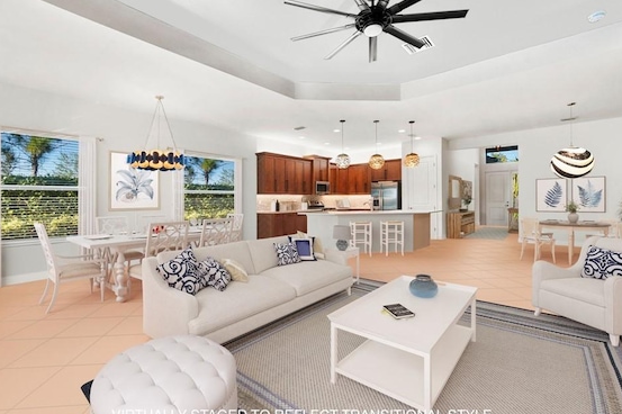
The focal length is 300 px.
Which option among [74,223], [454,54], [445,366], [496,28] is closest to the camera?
[445,366]

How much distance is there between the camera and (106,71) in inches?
153

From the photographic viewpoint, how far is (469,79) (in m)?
4.54

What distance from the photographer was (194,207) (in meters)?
6.79

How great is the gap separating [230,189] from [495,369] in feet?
21.3

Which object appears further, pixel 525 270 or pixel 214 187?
pixel 214 187

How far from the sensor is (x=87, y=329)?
288 cm

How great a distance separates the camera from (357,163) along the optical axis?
10479mm

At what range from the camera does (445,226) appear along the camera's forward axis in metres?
9.09

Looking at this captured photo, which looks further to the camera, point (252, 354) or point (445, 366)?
point (252, 354)

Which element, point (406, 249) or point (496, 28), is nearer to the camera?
point (496, 28)

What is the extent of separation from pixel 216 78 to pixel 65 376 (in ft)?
11.9

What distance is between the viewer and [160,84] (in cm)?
435

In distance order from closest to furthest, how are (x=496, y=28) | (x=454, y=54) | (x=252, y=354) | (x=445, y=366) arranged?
(x=445, y=366) < (x=252, y=354) < (x=496, y=28) < (x=454, y=54)

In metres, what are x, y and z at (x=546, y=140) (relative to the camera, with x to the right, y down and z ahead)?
(5.86, -1.68, 7.80)

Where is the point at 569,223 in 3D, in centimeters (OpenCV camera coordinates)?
(494, 31, 601)

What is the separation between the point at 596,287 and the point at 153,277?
3.86 m

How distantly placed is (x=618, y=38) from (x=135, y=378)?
18.0 feet

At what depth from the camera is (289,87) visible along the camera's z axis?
16.3 feet

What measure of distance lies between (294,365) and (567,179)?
8451 mm

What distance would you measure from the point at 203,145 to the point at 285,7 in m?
4.42

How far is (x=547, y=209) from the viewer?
7871 millimetres

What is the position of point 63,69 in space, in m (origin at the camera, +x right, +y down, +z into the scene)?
(-3.21, -1.78, 3.82)
